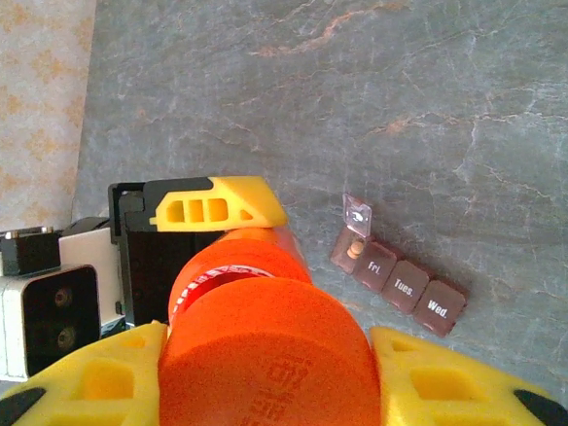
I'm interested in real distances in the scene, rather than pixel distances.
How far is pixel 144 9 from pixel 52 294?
1.594 ft

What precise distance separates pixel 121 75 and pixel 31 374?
518mm

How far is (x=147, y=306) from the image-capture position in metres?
0.207

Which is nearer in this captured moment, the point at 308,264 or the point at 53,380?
the point at 53,380

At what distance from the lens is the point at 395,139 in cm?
32.1

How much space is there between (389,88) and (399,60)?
23 mm

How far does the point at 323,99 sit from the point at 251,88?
9.4 centimetres

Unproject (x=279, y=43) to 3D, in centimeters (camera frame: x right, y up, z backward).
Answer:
(-0.5, 17.3, -38.2)

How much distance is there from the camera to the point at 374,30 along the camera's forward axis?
12.67 inches

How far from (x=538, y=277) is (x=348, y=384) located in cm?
26.0

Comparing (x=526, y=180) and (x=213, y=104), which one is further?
(x=213, y=104)

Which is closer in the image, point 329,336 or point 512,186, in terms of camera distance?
point 329,336

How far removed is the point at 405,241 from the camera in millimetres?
326

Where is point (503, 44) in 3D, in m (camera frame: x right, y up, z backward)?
(0.156, 0.120, -0.267)

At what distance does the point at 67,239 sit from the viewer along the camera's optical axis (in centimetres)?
19.4

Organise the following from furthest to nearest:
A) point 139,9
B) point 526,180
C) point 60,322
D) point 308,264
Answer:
point 139,9 > point 308,264 > point 526,180 > point 60,322

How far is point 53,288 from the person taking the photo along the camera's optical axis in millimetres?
159

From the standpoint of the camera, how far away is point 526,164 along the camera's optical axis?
10.50 inches

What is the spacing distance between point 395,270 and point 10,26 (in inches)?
26.95

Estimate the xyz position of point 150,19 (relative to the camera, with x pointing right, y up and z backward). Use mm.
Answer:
(-184, 265, -508)

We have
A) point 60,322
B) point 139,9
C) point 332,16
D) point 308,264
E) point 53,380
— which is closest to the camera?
point 53,380

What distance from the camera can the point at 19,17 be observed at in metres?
0.588

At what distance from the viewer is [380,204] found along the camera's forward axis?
33.5 centimetres
